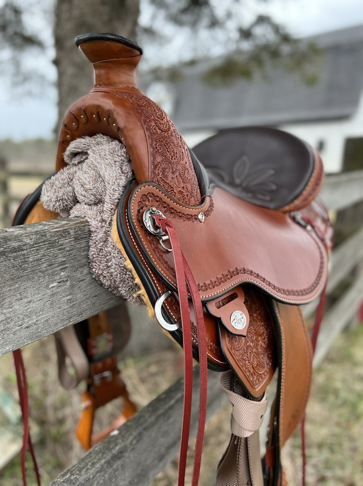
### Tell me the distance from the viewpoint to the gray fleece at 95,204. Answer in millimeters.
709 millimeters

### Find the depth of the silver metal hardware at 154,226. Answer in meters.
0.647 meters

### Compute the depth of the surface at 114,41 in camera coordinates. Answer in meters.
0.654 meters

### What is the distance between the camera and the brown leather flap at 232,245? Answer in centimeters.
75.5 centimeters

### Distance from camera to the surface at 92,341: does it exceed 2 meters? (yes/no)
no

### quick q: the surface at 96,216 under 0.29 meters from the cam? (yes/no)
no

